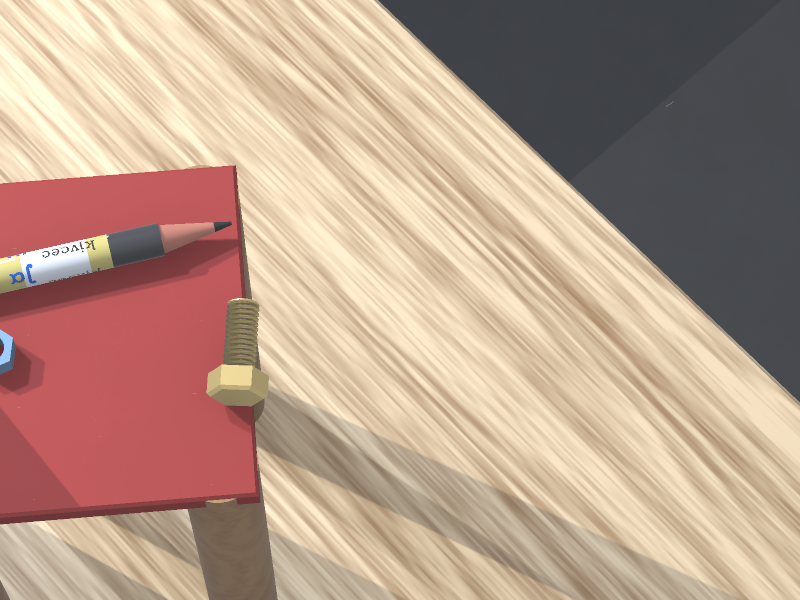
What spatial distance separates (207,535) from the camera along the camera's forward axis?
0.727 m

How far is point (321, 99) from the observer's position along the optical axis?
946mm

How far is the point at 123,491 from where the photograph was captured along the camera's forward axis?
0.693 m

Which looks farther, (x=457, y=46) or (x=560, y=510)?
(x=457, y=46)

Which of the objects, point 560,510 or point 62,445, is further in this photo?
point 560,510

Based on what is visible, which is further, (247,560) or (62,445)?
(247,560)

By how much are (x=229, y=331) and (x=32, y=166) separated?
25.8 cm

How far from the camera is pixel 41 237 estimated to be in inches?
28.52

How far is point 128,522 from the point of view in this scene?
34.53 inches

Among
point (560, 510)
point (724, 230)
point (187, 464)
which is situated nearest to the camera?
point (187, 464)

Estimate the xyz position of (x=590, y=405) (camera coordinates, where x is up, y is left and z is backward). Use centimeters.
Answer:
(-4.0, -7.2, -89.6)

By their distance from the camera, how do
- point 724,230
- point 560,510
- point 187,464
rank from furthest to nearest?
point 724,230, point 560,510, point 187,464

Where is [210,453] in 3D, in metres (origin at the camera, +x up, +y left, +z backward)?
(-0.045, 0.056, -0.698)

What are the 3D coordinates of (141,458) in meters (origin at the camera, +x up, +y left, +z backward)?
(-0.047, 0.076, -0.697)

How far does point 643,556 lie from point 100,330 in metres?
0.256

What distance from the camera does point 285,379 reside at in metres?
0.899

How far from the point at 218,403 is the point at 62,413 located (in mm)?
46

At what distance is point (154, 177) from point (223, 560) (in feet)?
0.401

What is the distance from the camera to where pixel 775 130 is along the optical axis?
66.50 inches

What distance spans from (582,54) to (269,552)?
98.8 cm

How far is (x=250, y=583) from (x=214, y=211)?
129 mm

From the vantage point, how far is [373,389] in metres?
0.898

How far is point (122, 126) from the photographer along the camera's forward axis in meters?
0.940
